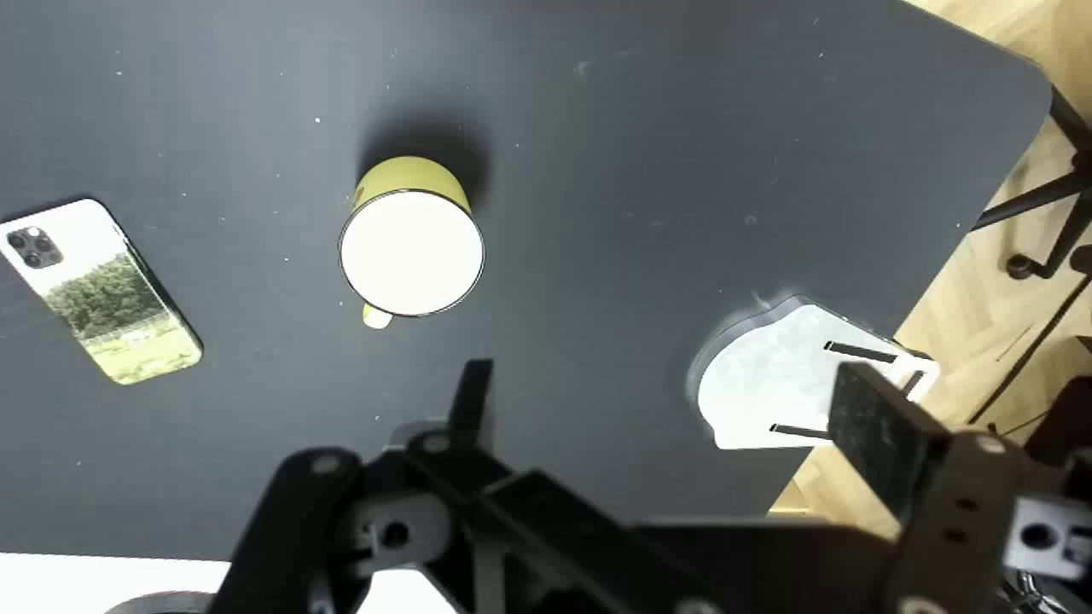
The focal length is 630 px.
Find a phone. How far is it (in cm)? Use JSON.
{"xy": [112, 290], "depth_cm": 47.1}
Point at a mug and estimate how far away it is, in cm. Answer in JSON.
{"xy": [412, 247], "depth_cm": 41.3}
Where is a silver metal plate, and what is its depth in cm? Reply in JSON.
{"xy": [760, 393], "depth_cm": 64.7}
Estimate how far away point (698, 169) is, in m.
0.52
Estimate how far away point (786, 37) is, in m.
0.48
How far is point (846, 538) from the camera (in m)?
0.09
